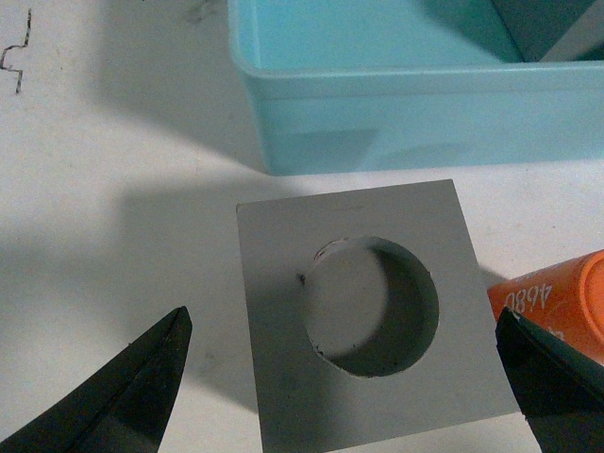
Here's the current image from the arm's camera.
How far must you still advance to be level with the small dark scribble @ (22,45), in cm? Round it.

Roughly 21 cm.

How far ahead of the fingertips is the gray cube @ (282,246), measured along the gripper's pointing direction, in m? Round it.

Around 0.04 m to go.

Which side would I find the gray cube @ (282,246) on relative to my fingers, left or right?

Left for the gray cube @ (282,246).

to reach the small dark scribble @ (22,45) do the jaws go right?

No

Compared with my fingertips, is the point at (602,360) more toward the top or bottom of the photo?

The point at (602,360) is closer to the bottom edge than the fingertips.

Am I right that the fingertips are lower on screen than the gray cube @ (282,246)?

Yes.

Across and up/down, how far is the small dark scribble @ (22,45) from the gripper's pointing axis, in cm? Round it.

You'd move 20 cm to the left and 5 cm up.

